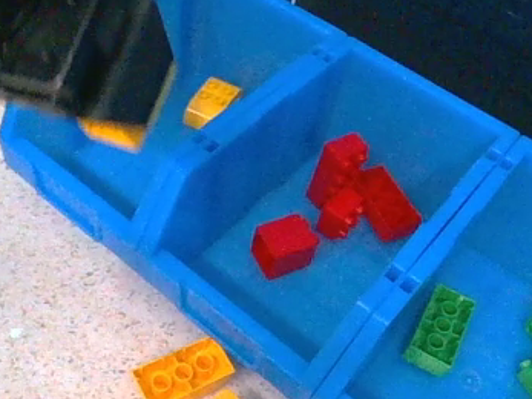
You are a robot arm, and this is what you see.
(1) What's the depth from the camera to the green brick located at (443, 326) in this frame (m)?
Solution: 0.444 meters
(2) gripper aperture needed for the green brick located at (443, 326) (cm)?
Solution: 3.2 centimeters
